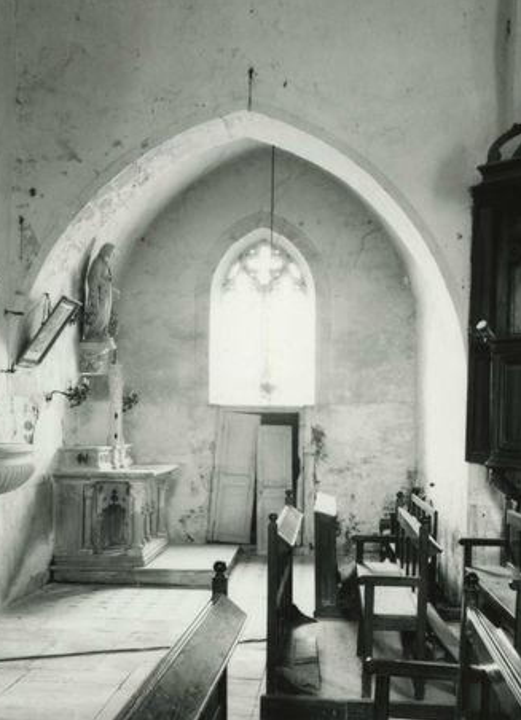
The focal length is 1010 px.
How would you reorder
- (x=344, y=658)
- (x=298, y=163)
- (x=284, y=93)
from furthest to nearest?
(x=298, y=163) > (x=284, y=93) > (x=344, y=658)

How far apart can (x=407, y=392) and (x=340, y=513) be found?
1.50m

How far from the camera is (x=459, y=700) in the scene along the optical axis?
13.1ft

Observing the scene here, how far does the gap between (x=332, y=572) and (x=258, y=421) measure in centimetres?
357

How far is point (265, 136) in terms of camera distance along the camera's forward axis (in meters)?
8.63

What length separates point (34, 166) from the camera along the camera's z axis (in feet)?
26.8

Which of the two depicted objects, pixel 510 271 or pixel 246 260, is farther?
pixel 246 260

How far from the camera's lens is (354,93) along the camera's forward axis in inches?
313

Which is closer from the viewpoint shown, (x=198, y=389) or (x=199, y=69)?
(x=199, y=69)

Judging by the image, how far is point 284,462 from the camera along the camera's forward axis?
11245mm

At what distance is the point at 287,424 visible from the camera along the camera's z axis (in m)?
11.3

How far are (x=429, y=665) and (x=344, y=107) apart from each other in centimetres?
494

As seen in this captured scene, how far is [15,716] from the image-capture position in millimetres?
5273

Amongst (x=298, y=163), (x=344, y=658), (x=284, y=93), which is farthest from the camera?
(x=298, y=163)

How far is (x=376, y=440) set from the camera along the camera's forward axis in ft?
36.4

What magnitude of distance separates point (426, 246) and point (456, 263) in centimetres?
29

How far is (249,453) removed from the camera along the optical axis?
11.3 metres

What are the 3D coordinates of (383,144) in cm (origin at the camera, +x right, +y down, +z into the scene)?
(97, -171, 794)

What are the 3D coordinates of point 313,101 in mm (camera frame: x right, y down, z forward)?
(421, -2066, 7983)

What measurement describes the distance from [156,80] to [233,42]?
0.69 m

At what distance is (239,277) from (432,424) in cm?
303

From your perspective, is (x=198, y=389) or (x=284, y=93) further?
(x=198, y=389)

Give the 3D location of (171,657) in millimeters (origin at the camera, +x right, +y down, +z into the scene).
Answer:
(-286, 948, 3292)
